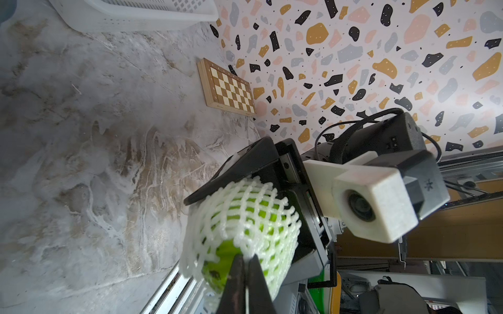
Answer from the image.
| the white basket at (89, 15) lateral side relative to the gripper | Left |
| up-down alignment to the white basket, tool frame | Up: 0.15 m |
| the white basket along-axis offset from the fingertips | 0.24 m |
